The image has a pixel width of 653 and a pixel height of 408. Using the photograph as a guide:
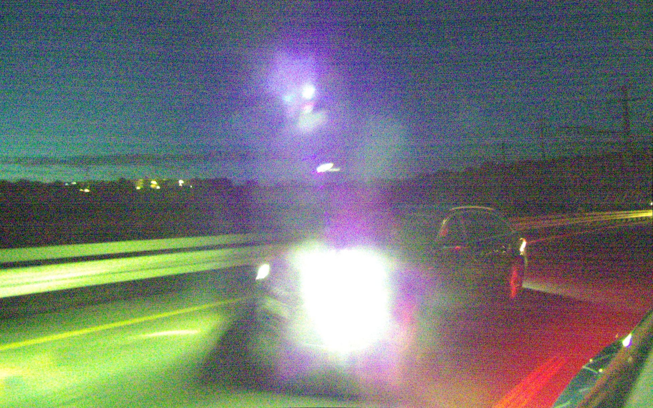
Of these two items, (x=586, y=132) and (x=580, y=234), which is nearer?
(x=580, y=234)

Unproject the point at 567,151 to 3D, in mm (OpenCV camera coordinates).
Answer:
(47725, -9205, 65743)

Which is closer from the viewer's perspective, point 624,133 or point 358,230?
point 358,230

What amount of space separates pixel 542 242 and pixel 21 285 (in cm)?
9461

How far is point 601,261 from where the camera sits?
847cm

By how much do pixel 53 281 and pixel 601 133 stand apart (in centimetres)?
12082

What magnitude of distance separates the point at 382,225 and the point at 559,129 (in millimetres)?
75648

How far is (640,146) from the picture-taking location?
71.7 metres

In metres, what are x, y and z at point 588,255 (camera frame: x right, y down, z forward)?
(7.51, 1.50, 9.51)

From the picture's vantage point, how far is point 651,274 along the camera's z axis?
22.8ft

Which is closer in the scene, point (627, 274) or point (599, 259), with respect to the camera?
point (627, 274)

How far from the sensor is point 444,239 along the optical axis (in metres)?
4.40

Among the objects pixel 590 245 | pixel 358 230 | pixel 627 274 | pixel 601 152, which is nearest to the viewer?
pixel 358 230

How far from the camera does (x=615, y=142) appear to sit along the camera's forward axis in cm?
6735

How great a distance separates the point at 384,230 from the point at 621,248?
1075cm

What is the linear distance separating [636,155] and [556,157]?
30.7 meters

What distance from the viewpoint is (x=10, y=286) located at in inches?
2767

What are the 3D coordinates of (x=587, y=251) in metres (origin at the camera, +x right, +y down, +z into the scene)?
(8.13, 1.50, 10.35)

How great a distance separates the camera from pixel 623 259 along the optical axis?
8738mm

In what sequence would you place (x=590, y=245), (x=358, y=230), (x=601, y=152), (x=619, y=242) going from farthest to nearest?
(x=601, y=152)
(x=619, y=242)
(x=590, y=245)
(x=358, y=230)

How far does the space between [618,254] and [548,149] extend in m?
65.2

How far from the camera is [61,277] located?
72.7 metres

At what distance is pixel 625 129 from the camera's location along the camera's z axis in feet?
228
